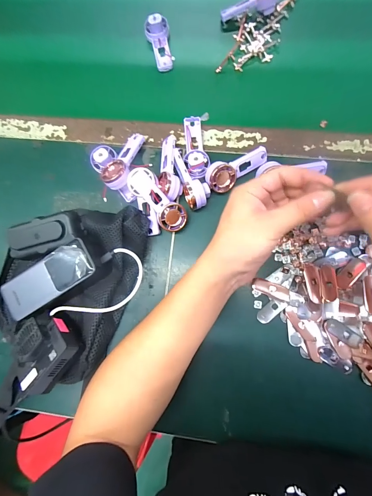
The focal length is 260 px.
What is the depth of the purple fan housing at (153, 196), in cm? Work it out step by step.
Endpoints: (130, 171), (182, 228)
True size ≈ 10.7 cm
Size in the image = √((182 − 130)² + (228 − 171)²) = 77 px
Depth = focal length × true size / size in the image = 260 × 10.7 / 77 = 36.1 cm
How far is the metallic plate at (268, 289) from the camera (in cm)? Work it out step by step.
Endpoints: (251, 284), (289, 296)
True size ≈ 5.5 cm
Size in the image = √((289 − 251)² + (296 − 284)²) = 40 px
Depth = focal length × true size / size in the image = 260 × 5.5 / 40 = 35.8 cm
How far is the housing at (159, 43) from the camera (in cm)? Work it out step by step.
Endpoints: (154, 13), (164, 72)
True size ≈ 9.7 cm
Size in the image = √((164 − 154)² + (72 − 13)²) = 60 px
Depth = focal length × true size / size in the image = 260 × 9.7 / 60 = 42.0 cm
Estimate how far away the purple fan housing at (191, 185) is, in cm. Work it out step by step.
Endpoints: (177, 147), (197, 210)
True size ≈ 9.3 cm
Size in the image = √((197 − 177)² + (210 − 147)²) = 66 px
Depth = focal length × true size / size in the image = 260 × 9.3 / 66 = 36.6 cm
